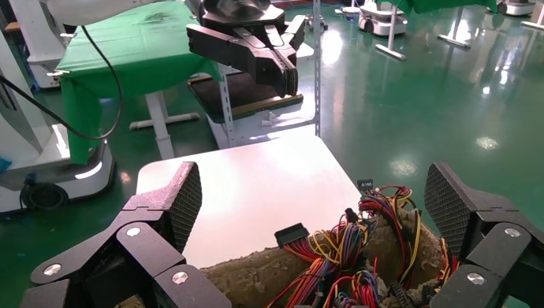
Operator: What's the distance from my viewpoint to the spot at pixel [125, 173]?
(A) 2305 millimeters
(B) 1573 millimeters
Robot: A
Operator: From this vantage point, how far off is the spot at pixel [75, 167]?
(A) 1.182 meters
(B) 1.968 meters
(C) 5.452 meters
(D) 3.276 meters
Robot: B
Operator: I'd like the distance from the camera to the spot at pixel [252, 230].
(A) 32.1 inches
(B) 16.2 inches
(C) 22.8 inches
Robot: A
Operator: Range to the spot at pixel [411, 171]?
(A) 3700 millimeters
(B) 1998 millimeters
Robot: B
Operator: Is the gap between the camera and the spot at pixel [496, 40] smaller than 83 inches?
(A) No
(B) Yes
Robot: A
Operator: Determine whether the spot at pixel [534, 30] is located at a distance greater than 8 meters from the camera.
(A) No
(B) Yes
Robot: A
